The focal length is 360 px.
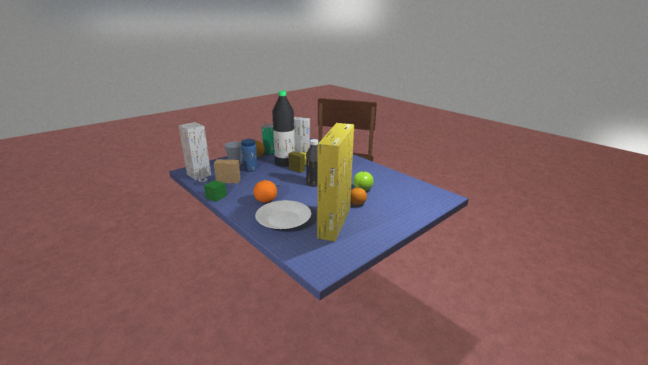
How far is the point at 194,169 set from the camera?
1408mm

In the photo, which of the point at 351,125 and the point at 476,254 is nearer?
the point at 351,125

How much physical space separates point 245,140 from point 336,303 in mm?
1035

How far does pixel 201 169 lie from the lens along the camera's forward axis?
1.427m

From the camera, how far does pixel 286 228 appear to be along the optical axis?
1.081 m

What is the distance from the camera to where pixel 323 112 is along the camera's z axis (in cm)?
263.4

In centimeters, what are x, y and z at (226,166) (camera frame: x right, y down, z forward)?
(-37.1, -6.2, 137.2)

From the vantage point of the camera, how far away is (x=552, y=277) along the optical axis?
217.1 centimetres

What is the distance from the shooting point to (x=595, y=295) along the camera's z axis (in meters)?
2.043

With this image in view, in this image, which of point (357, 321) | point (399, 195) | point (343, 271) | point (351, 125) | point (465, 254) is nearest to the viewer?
point (343, 271)

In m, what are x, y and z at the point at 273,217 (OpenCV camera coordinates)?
(-0.163, 0.113, 1.173)

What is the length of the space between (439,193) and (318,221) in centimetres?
54.2

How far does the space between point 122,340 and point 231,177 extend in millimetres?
1042

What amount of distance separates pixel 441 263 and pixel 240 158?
4.740ft

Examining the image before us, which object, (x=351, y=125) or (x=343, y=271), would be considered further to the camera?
(x=351, y=125)

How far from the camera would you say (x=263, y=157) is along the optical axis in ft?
5.400

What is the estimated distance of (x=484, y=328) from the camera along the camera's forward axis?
5.979ft

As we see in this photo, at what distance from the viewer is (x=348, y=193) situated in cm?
116.1

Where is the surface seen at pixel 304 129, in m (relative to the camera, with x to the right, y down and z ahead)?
(-0.084, -0.232, 1.584)

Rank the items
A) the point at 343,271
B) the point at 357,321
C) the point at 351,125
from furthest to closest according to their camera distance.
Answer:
1. the point at 357,321
2. the point at 351,125
3. the point at 343,271

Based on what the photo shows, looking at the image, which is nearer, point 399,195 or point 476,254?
point 399,195

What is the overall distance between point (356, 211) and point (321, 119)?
5.042ft

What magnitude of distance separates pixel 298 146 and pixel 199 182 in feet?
1.517
